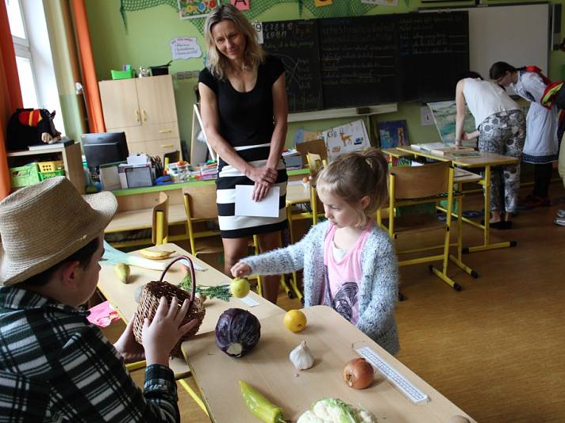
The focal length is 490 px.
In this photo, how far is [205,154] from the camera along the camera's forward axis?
456 cm

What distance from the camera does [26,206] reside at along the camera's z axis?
0.91 m

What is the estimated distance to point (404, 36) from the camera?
19.1 ft

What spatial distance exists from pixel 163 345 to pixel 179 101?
4859 millimetres

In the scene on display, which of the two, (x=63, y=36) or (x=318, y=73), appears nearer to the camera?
(x=63, y=36)

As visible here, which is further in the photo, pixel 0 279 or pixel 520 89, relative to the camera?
pixel 520 89

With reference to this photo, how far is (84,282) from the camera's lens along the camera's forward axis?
3.22 ft

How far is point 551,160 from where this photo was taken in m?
5.11

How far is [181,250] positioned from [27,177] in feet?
4.61

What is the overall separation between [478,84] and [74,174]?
342 centimetres

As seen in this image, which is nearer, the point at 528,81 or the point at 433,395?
the point at 433,395

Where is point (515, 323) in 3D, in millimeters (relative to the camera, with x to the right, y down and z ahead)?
(1326, 639, 2773)

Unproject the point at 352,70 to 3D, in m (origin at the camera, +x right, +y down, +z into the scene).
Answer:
(0.83, -1.68, 5.78)

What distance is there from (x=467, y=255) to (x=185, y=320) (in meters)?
3.23

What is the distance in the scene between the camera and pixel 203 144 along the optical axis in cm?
453

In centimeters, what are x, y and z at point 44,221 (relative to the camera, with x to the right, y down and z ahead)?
(-45, 2, 93)

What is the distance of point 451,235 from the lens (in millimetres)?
4496

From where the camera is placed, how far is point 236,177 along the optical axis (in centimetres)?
238

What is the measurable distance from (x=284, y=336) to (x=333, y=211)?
1.43 ft

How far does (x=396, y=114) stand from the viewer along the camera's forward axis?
20.0ft

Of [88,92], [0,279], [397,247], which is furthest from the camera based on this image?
[88,92]

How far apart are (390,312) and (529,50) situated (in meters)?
5.98

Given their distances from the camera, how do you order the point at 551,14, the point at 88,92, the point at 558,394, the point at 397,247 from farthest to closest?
1. the point at 551,14
2. the point at 88,92
3. the point at 397,247
4. the point at 558,394
